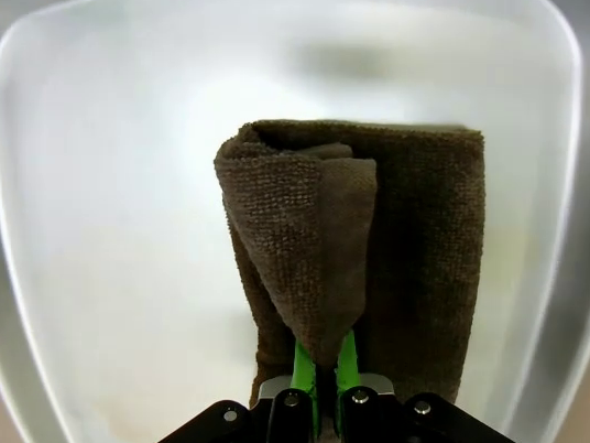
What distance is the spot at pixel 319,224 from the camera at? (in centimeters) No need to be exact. About 11cm.
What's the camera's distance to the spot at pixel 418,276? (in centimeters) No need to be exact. About 13cm.
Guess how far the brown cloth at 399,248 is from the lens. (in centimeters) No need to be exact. About 13cm.
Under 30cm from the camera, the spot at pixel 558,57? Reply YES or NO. YES.
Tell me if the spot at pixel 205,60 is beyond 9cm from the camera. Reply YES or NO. YES.
